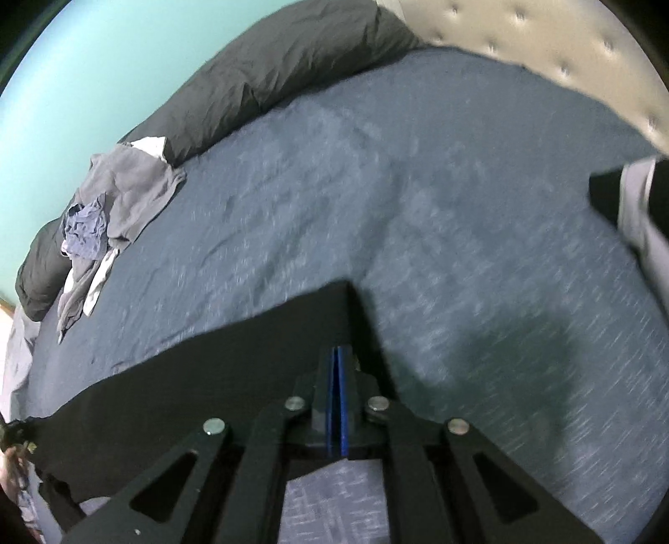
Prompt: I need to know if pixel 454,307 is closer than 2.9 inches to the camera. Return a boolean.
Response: false

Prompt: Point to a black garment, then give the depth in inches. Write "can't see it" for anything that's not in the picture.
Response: 201,377, 7.1 inches

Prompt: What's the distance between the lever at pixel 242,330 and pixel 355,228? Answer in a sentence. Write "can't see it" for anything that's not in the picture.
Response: can't see it

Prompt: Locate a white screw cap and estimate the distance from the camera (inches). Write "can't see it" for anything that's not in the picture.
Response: can't see it

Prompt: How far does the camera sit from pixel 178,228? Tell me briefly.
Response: 13.9 inches, roughly.

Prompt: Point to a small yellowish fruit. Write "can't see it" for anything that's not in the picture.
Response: can't see it

